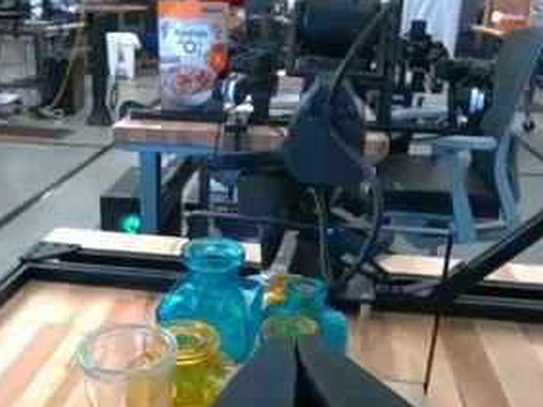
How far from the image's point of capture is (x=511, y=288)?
0.769m

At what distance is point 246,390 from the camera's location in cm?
7.9

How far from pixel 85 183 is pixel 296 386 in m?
4.220

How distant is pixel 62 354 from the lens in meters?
0.608

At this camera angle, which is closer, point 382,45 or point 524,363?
point 382,45

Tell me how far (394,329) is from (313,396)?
0.640 metres

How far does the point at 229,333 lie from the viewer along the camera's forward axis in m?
0.417

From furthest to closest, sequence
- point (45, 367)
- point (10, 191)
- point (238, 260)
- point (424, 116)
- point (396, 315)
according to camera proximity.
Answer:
point (10, 191), point (424, 116), point (396, 315), point (45, 367), point (238, 260)

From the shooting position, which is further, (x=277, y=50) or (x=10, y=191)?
(x=10, y=191)

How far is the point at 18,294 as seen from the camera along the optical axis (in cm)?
72.6

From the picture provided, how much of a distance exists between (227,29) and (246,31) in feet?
0.230

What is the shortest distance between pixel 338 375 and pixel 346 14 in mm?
457

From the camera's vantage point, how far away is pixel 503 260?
721 millimetres

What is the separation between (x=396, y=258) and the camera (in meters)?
0.855

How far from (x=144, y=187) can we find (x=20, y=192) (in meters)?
2.305

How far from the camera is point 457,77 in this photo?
5.749 ft

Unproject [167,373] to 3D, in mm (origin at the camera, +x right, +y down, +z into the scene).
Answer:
(-48, 78, 278)

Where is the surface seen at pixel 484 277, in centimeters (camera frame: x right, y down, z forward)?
(24.7, 8.7, 72.9)

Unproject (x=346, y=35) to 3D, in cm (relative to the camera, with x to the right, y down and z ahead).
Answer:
(5.8, -13.2, 50.9)

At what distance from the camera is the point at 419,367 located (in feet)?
2.048

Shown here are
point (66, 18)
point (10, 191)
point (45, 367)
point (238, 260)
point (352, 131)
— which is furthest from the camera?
point (66, 18)

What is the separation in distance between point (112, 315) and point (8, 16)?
537.9 centimetres
